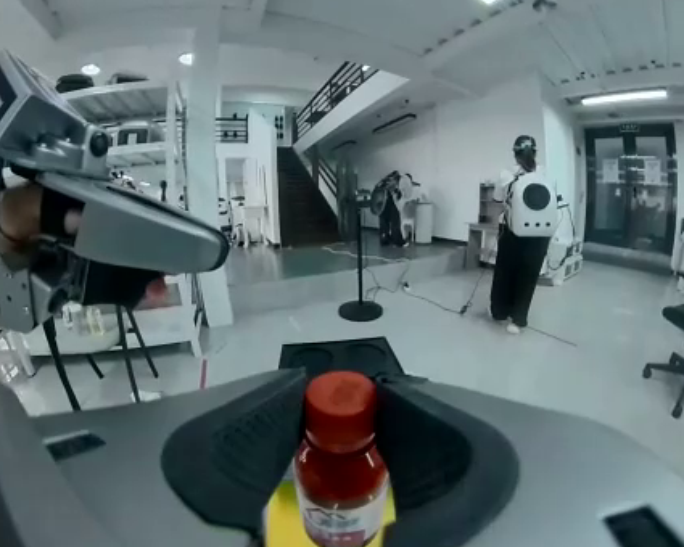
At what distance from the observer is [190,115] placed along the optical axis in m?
1.588

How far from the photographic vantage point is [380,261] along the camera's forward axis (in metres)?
3.111

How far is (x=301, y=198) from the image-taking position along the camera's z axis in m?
5.349

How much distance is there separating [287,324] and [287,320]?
0.175 feet

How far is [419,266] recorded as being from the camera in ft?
10.271

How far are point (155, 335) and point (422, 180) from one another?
15.389 ft

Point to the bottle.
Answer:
[338, 494]

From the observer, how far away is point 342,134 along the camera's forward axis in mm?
5570

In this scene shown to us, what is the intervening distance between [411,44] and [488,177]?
2.216m

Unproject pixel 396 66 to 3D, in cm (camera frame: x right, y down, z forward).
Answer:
(67.3, -247.3, 228.5)

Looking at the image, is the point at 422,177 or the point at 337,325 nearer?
the point at 337,325

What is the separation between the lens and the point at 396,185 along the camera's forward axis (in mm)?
3675

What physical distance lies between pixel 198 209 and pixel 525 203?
2.540 meters

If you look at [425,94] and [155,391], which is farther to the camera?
[425,94]

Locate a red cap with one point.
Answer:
[342, 401]

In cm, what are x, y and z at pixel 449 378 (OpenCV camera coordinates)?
(68.2, 68.0, 142.7)

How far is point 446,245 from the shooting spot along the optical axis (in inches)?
158.81

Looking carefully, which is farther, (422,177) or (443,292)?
(422,177)

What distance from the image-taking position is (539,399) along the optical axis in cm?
111.5
